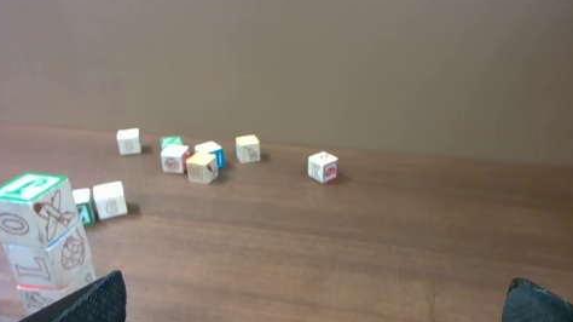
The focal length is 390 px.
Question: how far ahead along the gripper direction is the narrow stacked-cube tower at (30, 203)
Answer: About 0.104 metres, forward only.

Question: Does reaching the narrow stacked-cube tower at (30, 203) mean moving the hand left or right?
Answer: Should be left.

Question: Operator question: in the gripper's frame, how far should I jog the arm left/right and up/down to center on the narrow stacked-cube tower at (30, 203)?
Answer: Go 0.152 metres left and 0.040 metres down.

